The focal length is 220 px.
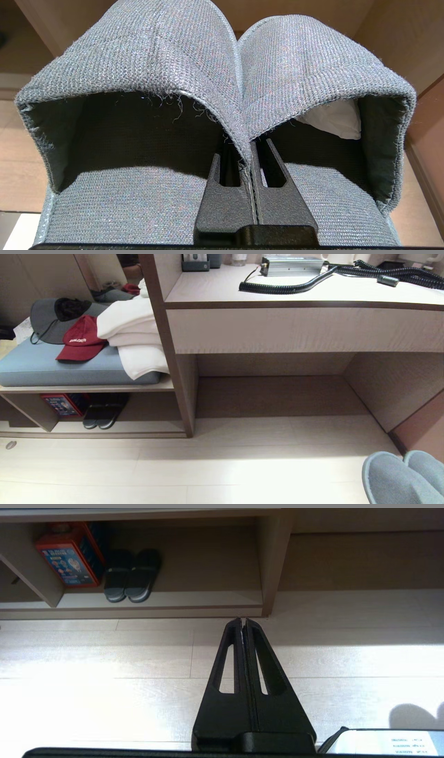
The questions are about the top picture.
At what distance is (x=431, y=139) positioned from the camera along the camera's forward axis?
72.6 cm

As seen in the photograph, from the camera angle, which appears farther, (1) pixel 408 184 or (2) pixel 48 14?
(1) pixel 408 184

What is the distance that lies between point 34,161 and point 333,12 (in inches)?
53.57

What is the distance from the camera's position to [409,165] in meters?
0.761

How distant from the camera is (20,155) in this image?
742mm

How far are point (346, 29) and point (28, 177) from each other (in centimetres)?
145.8

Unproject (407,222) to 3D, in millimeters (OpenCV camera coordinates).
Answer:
(555, 291, 666)

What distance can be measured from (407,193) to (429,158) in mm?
144

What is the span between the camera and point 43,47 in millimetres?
913

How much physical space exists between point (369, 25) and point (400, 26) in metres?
0.200

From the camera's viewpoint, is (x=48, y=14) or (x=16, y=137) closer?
(x=48, y=14)

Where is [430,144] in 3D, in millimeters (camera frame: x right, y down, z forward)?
(684, 62, 728)

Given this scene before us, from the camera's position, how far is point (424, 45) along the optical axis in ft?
2.442

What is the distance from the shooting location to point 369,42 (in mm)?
1023

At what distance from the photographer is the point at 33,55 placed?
89.5 cm

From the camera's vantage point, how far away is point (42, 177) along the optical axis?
27.78 inches

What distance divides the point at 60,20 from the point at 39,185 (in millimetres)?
506

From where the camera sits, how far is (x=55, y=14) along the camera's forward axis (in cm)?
62.6

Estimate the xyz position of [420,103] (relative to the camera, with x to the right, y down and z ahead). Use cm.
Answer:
(68.4, -7.8, 76.4)

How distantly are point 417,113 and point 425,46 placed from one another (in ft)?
0.737
